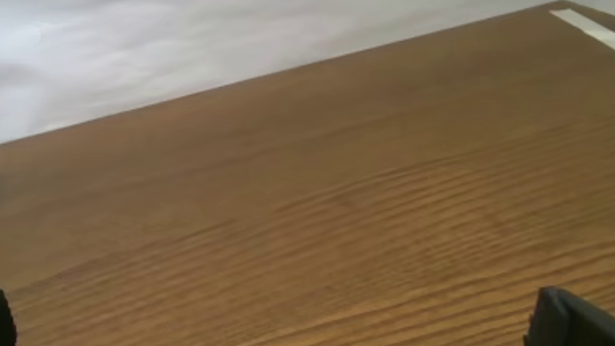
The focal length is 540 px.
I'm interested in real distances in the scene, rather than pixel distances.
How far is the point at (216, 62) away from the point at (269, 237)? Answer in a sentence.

It comes to 11.7 inches.

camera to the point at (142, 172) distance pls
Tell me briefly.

Roughly 19.6 inches.

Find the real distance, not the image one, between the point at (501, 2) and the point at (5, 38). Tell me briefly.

Close to 23.7 inches.

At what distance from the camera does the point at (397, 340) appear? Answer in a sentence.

It's roughly 12.2 inches from the lens.

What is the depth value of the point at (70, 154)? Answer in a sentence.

It's 21.4 inches away.

